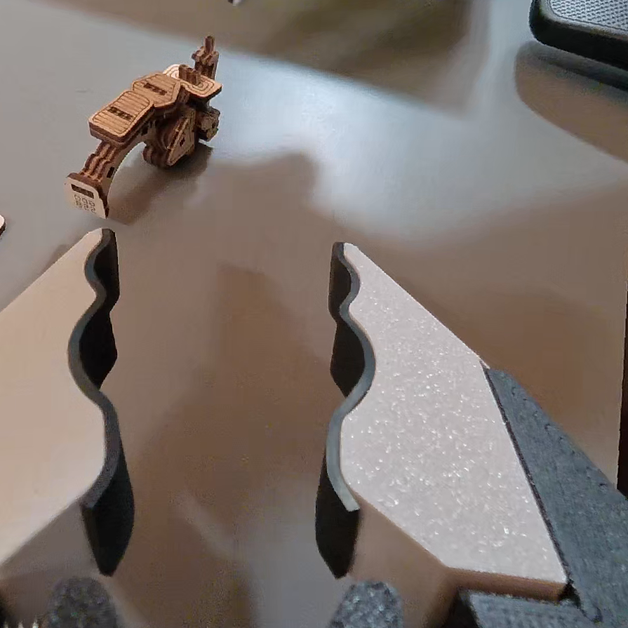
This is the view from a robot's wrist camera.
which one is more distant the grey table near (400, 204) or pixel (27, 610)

the grey table near (400, 204)

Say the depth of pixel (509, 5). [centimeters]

38.3 cm

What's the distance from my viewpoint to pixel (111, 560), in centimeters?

7.5 cm

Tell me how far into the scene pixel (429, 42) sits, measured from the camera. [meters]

0.338 m

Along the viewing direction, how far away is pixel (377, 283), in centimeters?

11.6 cm

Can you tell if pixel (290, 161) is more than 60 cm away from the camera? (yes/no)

no

